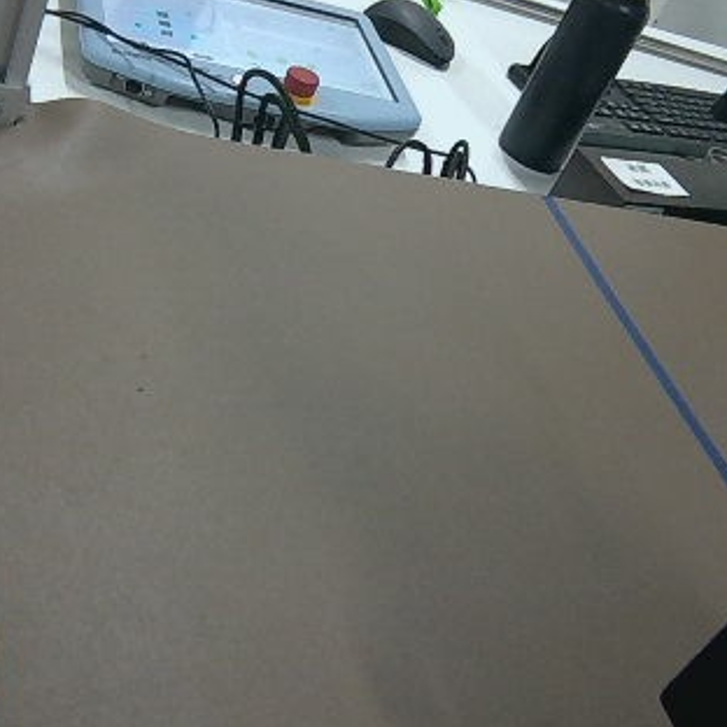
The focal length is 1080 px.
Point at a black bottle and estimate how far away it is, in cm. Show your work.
Pixel: (606, 15)
Edge pixels: (552, 37), (614, 73)
Span in the image = sqrt((614 - 552)^2 + (73 - 37)^2) = 72 px
Physical span: about 6.7 cm
Depth = focal length * physical span / span in the image = 1080 * 6.7 / 72 = 100.5 cm
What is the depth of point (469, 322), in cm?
61.4
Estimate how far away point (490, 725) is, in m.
0.41
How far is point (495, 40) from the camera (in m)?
1.30
